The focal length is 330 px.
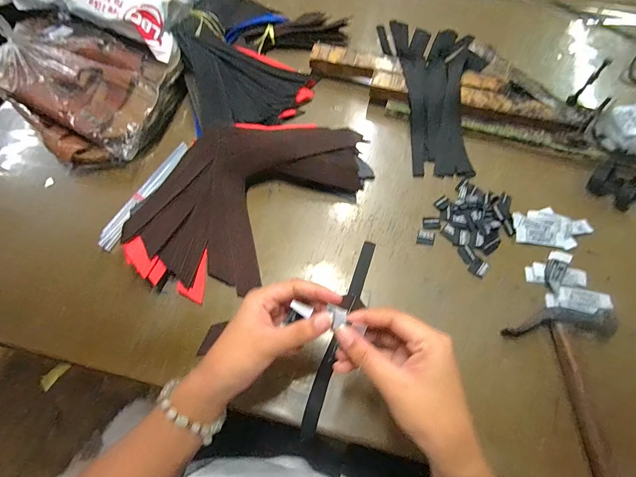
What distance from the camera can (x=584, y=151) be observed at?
0.509m

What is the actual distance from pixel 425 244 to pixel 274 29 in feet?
1.564

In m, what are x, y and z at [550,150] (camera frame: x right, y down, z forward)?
(0.359, -0.135, 0.512)

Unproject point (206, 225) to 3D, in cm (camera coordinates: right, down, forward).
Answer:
(-15.3, -1.7, 45.4)

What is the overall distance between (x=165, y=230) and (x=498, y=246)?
444 millimetres

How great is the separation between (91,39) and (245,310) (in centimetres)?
51.8

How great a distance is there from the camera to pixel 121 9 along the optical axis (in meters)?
0.480

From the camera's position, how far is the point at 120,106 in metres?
0.494

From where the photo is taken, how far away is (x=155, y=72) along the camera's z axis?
1.661 ft

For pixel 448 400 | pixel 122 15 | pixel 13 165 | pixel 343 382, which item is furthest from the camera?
pixel 13 165

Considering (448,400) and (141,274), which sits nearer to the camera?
(448,400)

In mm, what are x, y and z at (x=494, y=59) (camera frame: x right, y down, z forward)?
(290, -295, 547)

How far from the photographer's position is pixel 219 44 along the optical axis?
0.540 metres

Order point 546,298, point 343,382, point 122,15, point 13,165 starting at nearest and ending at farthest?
1. point 343,382
2. point 546,298
3. point 122,15
4. point 13,165

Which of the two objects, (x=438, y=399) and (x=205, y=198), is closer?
(x=438, y=399)

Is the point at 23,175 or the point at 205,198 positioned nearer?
the point at 205,198

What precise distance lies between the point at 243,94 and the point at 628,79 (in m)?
0.695

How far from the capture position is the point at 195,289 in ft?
1.400

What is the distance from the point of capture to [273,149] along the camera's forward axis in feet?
1.532

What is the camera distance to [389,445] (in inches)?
13.90

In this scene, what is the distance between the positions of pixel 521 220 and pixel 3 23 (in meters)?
0.821

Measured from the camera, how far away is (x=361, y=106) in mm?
565

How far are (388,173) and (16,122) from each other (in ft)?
2.122
